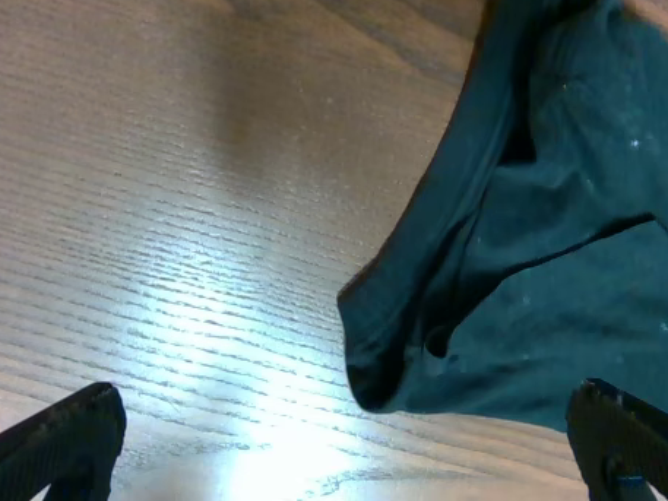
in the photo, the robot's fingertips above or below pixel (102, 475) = above
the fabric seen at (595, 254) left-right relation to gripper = right
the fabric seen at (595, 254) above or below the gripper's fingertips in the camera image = above
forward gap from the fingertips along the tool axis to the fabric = 5 in
